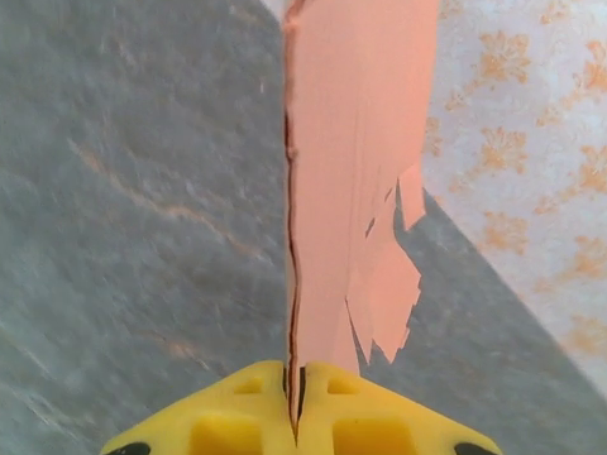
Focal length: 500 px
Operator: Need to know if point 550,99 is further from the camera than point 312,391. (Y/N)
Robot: Y.
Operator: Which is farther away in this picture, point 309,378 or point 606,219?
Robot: Point 606,219.
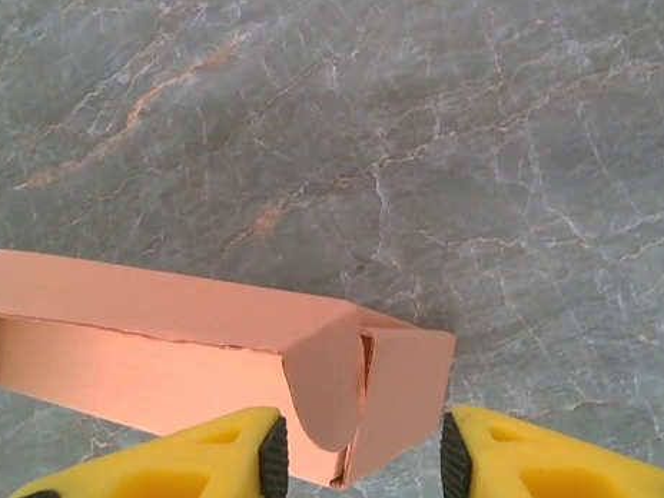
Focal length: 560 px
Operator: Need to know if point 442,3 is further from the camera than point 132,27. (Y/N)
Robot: N.
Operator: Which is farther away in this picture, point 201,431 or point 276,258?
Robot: Point 276,258.
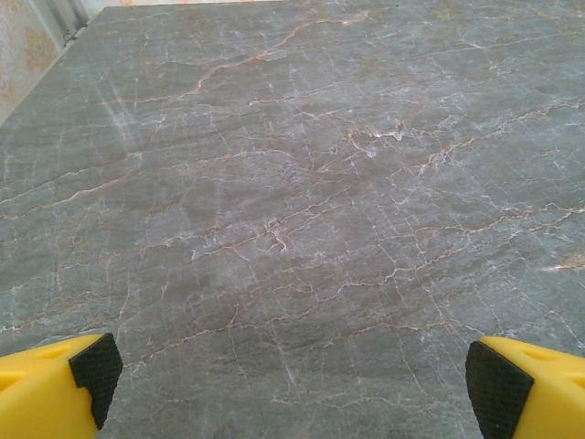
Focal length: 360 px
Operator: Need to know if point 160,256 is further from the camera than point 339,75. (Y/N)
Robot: N.
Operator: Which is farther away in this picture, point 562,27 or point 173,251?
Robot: Point 562,27.
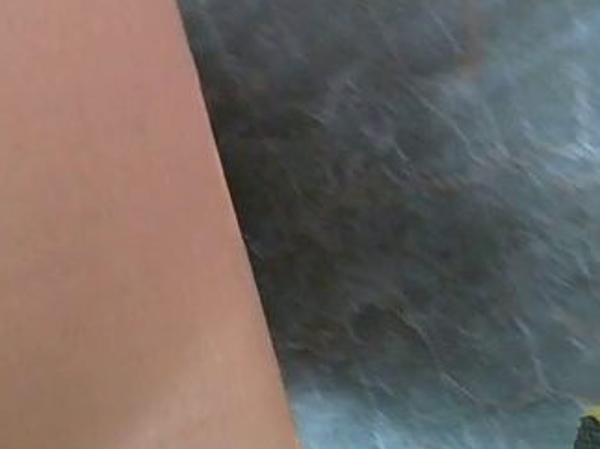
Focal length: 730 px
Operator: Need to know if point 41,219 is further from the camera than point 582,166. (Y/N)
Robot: N.
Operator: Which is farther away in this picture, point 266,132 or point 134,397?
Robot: Point 266,132.
